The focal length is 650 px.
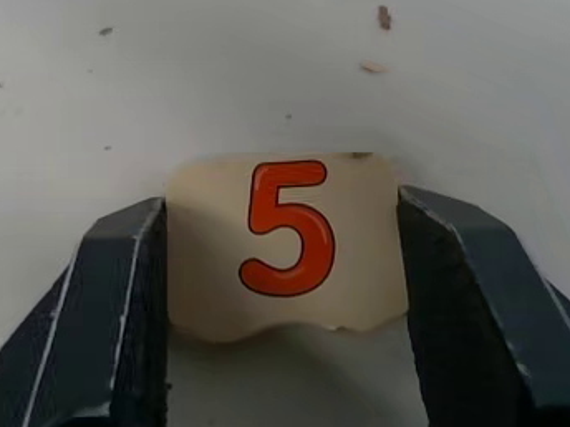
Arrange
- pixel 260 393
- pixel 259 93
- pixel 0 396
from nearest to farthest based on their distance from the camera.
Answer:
pixel 0 396
pixel 260 393
pixel 259 93

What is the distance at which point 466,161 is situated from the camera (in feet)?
0.373

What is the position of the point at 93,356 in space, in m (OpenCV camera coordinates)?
(-0.018, 0.014, 0.062)

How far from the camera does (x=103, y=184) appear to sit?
0.106 meters

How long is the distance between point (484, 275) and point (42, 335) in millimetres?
46

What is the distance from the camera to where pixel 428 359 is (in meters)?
0.087

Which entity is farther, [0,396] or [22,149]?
[22,149]

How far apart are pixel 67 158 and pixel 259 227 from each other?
0.117 ft

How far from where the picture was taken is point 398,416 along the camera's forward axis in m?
0.095

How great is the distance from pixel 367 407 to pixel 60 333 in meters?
0.049

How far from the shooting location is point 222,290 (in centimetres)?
9.8

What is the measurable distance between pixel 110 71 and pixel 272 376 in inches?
2.38

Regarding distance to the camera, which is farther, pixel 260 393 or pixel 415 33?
pixel 415 33

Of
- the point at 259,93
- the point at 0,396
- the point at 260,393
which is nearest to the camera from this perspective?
the point at 0,396

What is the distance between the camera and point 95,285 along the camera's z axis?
6.9cm

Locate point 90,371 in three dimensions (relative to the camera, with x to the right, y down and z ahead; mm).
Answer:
(-18, 15, 60)

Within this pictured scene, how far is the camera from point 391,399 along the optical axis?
9.6 centimetres

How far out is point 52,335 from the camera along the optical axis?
2.51 inches

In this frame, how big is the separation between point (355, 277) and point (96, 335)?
0.046m

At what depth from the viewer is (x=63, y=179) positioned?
105mm

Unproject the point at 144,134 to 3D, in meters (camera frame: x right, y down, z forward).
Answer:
(-0.024, -0.013, 0.110)
